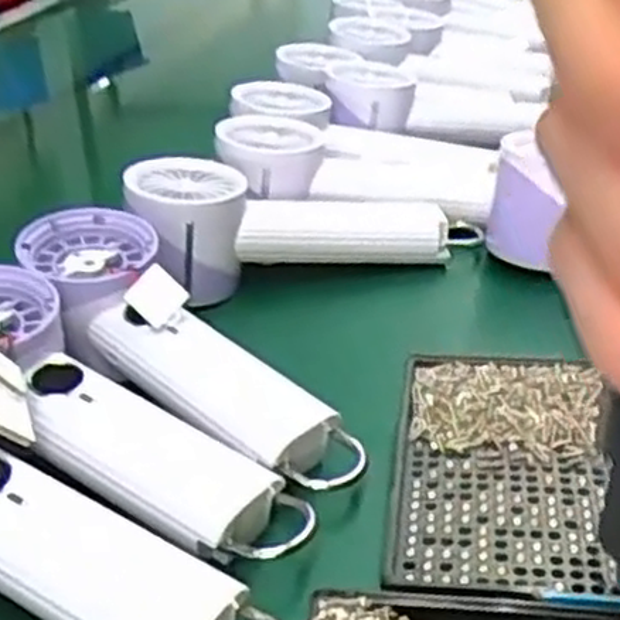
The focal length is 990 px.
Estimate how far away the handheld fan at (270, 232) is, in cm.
53.7
